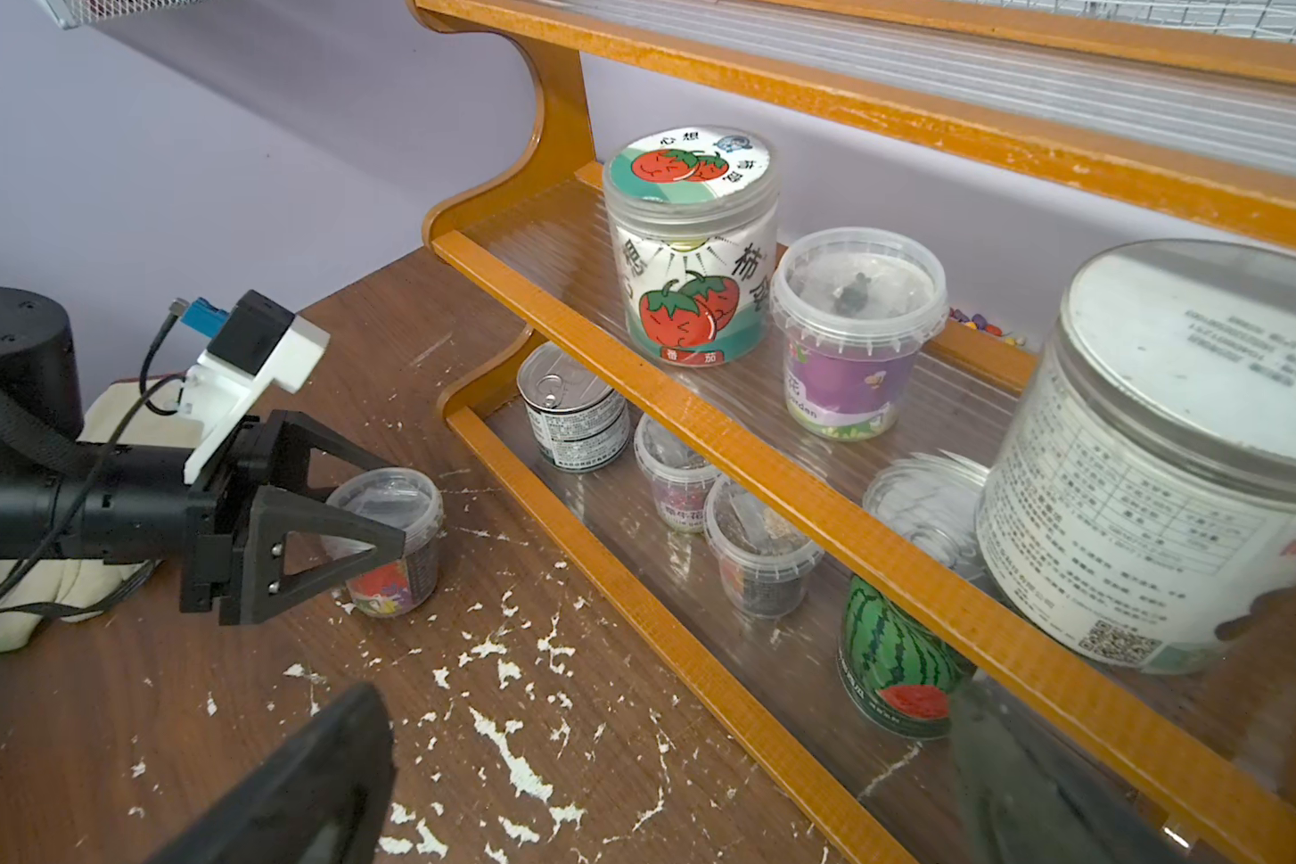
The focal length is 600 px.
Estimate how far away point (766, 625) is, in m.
0.369
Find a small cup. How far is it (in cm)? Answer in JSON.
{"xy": [768, 557], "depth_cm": 31.3}
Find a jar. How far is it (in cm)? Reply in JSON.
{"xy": [691, 182], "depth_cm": 26.1}
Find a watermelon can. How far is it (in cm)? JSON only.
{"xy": [899, 669], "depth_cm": 26.9}
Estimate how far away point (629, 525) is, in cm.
42.8
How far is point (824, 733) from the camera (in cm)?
32.6
